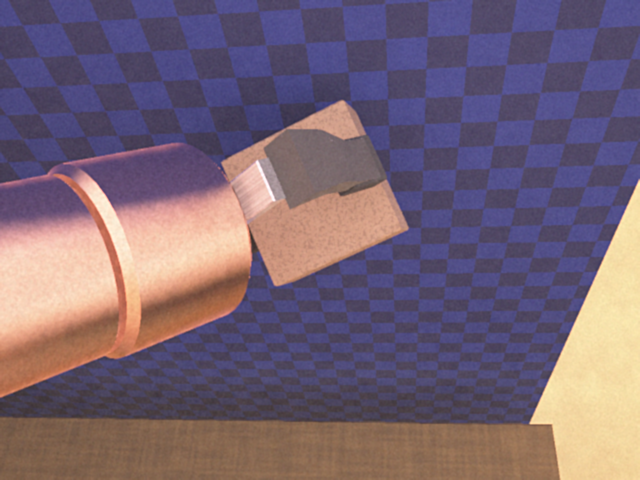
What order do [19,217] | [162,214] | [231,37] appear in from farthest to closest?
[231,37] > [162,214] > [19,217]

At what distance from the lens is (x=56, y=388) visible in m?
0.68

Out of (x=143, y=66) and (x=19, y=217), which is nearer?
(x=19, y=217)

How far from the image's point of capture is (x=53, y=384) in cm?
66.7

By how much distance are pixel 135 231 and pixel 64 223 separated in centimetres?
2.1

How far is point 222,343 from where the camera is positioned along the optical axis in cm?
56.7

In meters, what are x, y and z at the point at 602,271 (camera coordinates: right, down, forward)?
(0.551, 0.061, 1.291)

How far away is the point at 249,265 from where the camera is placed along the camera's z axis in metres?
0.24

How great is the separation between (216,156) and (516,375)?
0.36m

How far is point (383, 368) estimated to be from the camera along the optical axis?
59.2cm

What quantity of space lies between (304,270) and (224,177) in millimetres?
74

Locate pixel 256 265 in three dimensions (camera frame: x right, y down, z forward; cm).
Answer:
(-4.4, 1.8, 46.0)

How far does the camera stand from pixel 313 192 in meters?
0.22

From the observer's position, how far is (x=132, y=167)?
0.739ft

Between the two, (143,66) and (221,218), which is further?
(143,66)

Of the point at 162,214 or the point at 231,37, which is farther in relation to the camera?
the point at 231,37

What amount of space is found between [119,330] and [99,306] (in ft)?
0.06

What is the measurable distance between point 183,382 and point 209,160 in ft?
1.46

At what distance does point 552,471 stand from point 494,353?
10.0 cm

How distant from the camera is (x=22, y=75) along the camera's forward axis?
1.067 feet

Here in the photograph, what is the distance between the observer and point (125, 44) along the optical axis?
306 millimetres

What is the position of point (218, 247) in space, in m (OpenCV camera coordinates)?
(-0.035, 0.003, 0.230)

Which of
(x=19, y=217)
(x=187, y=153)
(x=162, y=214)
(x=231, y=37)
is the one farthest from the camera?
(x=231, y=37)
